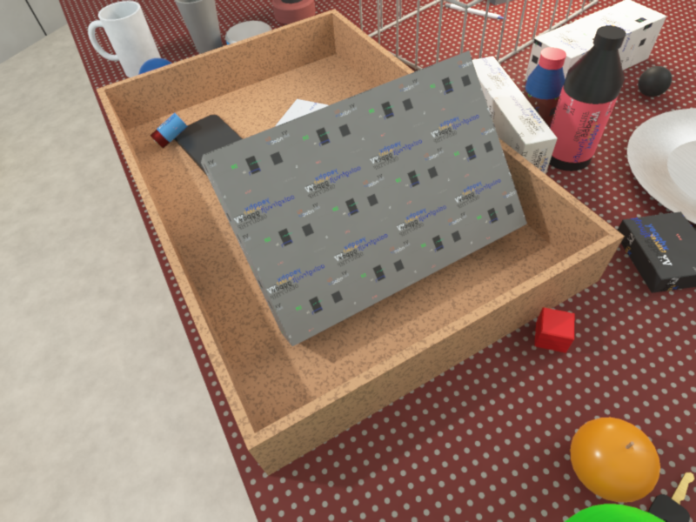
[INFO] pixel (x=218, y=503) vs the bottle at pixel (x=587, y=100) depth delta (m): 0.57
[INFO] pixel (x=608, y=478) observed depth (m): 0.37
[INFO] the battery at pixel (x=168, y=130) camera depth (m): 0.71
